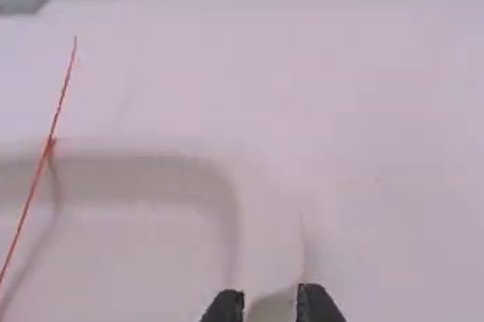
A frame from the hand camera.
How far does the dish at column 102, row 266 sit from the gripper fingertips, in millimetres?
220
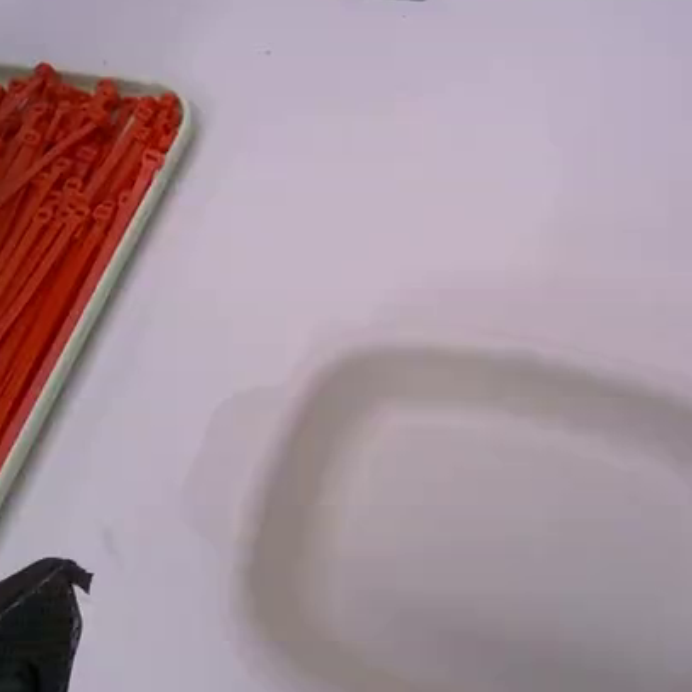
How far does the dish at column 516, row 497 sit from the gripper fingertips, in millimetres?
182
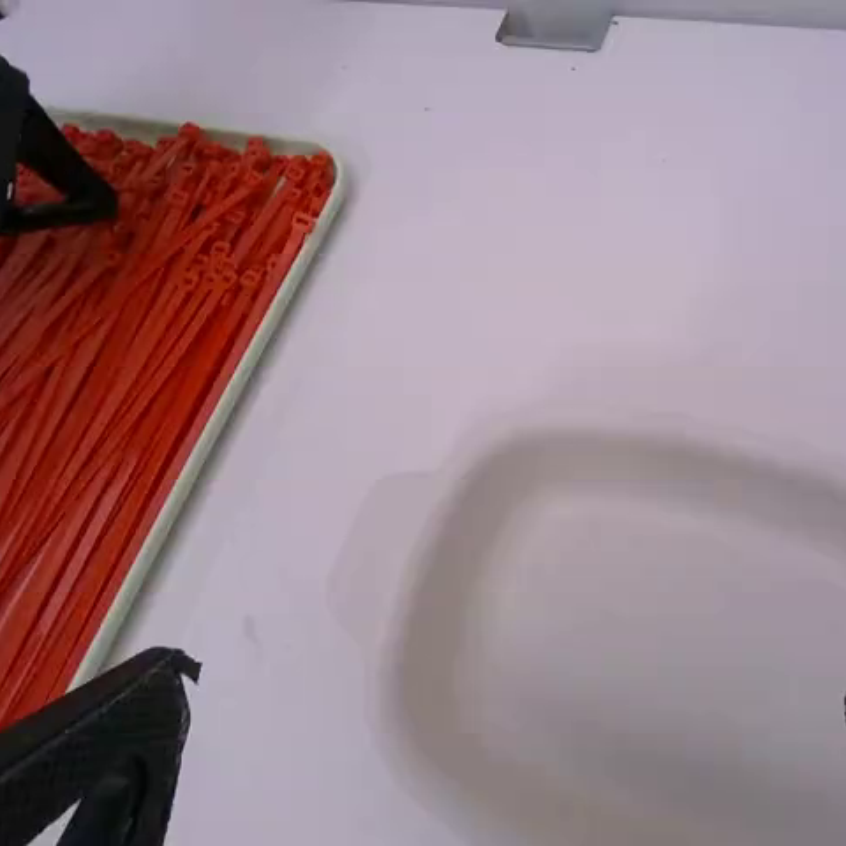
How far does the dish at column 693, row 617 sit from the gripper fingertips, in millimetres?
172
